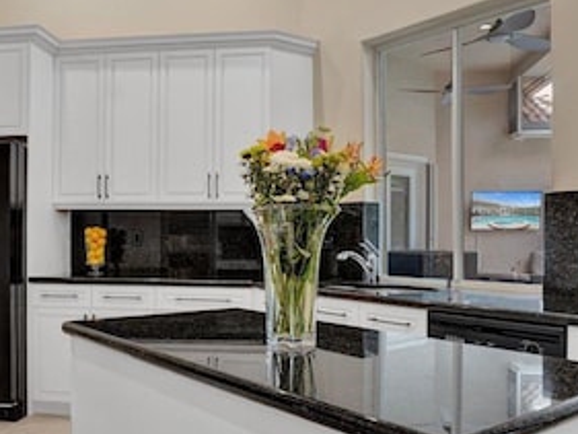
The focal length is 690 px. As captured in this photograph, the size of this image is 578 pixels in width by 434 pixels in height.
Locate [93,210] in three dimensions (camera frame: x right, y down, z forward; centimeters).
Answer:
(-142, -4, 490)

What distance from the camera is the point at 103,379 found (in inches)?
78.5

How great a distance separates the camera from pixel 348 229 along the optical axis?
14.7 feet

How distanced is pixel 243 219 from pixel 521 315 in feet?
8.06

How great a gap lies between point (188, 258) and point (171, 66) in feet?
4.45

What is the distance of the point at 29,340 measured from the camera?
436 centimetres

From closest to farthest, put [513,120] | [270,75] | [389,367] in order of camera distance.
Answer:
[389,367]
[513,120]
[270,75]

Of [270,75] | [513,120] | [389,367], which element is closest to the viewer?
[389,367]

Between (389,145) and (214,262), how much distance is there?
1486 mm

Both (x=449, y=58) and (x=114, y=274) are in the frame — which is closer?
(x=449, y=58)

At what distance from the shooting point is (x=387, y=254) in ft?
14.8

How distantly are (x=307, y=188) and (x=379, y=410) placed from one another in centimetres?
65

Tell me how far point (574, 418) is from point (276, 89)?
3503 millimetres

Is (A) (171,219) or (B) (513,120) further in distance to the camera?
(A) (171,219)

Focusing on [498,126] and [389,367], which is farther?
[498,126]

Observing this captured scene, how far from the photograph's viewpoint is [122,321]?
215 centimetres

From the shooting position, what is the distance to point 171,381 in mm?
1698

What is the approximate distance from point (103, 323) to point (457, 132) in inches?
100

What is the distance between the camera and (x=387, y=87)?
178 inches

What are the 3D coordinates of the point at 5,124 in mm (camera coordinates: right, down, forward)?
(-1859, -605, 4372)

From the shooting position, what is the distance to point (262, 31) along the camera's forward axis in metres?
4.49

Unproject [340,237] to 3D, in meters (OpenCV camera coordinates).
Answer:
(0.33, 0.13, 4.52)

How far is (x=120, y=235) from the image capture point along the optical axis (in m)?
4.97
